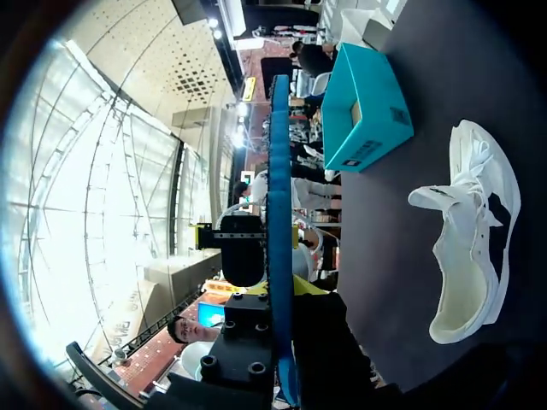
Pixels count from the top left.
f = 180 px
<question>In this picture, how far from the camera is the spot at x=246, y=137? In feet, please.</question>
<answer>20.4</answer>
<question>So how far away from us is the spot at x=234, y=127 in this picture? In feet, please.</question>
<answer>19.8</answer>
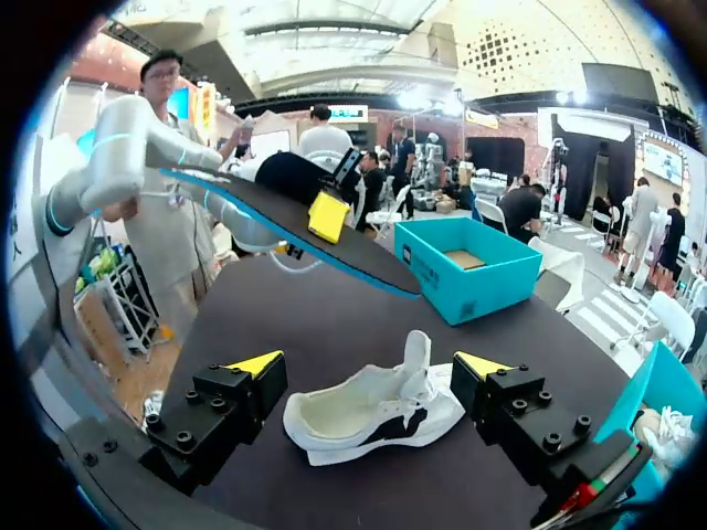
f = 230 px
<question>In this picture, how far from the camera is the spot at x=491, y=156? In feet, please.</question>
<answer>15.8</answer>
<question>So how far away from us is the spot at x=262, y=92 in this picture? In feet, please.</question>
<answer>15.0</answer>
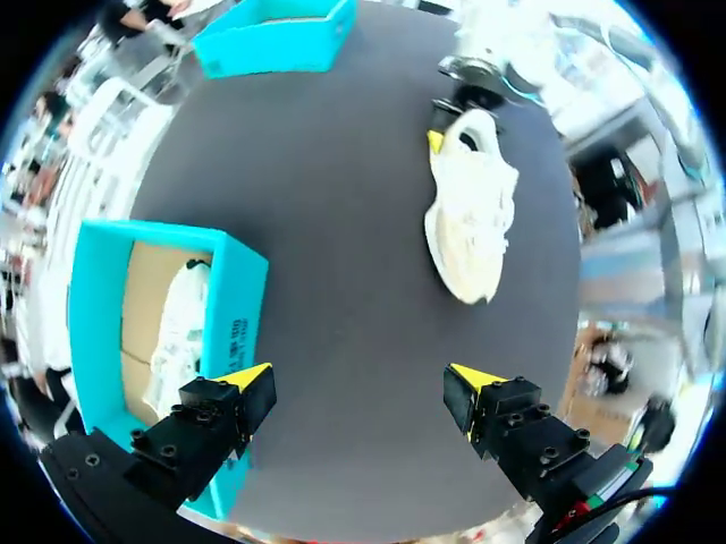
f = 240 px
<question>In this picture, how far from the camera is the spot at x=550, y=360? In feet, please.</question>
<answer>1.2</answer>
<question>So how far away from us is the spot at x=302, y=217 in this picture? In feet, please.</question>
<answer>1.1</answer>
